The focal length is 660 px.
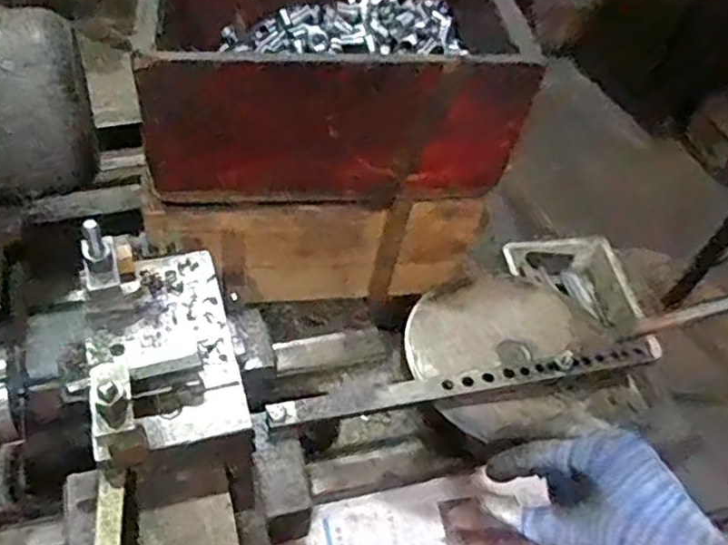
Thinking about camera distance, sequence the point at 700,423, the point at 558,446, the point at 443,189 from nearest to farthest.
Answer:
the point at 558,446
the point at 443,189
the point at 700,423

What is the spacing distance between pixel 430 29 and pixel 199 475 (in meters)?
0.500

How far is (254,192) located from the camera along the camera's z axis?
0.653 meters

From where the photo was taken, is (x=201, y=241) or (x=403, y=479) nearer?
(x=403, y=479)

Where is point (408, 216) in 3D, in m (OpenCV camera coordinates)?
(0.043, -0.057, 0.699)

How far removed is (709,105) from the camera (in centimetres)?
218.9

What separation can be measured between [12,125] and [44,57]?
0.238 ft

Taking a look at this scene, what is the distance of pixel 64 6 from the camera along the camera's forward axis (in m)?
1.302

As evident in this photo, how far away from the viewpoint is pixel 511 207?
966mm

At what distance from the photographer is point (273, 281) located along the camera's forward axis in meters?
0.764

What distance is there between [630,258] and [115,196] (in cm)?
140.2

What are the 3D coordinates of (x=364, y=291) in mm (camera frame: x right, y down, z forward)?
(-2, 23, 787)

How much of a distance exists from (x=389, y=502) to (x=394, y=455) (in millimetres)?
90

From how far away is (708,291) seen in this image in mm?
1892

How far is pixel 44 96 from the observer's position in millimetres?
611

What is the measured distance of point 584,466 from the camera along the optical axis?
39.5 centimetres

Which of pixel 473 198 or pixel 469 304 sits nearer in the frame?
pixel 469 304

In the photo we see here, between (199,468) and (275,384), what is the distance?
121 millimetres

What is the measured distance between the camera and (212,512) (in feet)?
1.481

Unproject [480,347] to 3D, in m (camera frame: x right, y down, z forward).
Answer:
(0.100, 0.068, 0.607)

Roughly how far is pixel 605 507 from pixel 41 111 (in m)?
0.578

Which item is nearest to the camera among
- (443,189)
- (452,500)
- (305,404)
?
(305,404)

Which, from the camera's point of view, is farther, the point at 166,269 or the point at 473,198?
the point at 473,198
